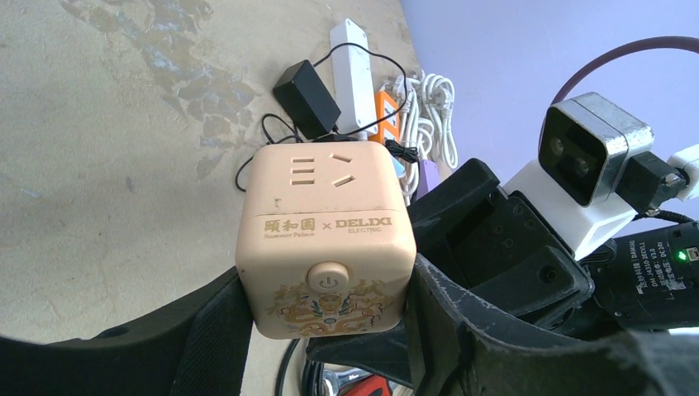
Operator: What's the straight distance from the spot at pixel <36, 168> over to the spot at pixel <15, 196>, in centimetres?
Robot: 2 centimetres
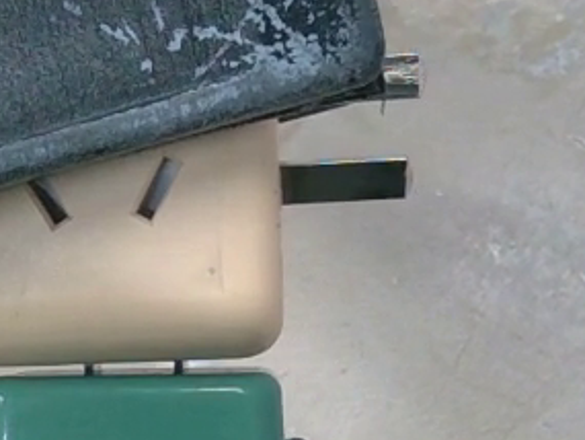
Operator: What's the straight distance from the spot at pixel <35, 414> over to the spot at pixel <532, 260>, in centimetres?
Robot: 23 centimetres
